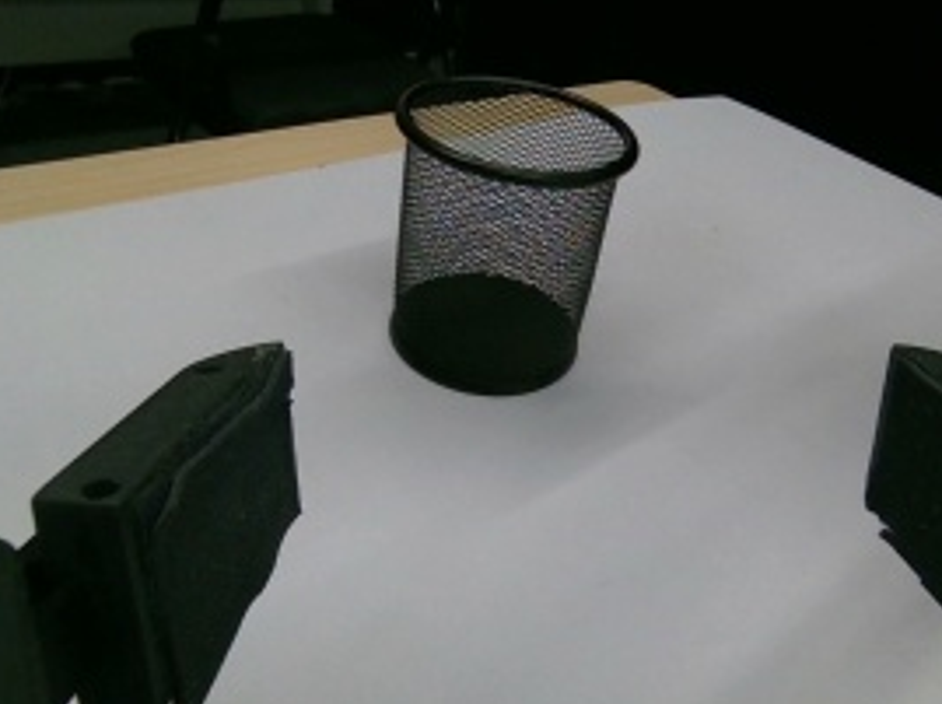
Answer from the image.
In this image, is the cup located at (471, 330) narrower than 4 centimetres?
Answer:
No.
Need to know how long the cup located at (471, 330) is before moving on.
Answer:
12.7 centimetres.
